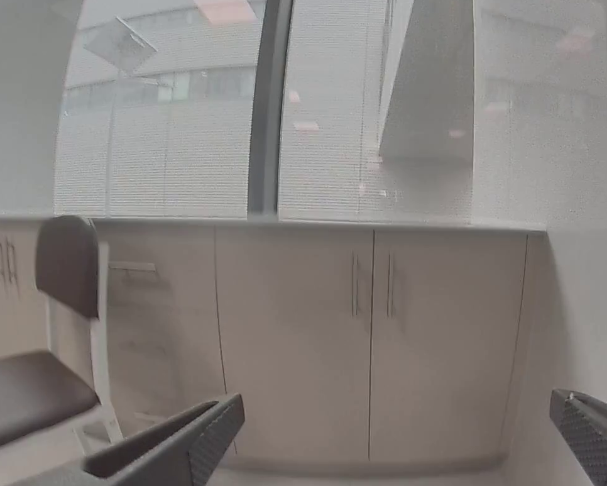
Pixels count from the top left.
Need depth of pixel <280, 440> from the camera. 0.85 metres.
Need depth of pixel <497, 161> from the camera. 0.93 metres.
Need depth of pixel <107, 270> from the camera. 0.66 metres.
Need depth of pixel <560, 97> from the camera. 0.55 metres.
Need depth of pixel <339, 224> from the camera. 0.75 metres.
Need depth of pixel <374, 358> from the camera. 0.77 metres.
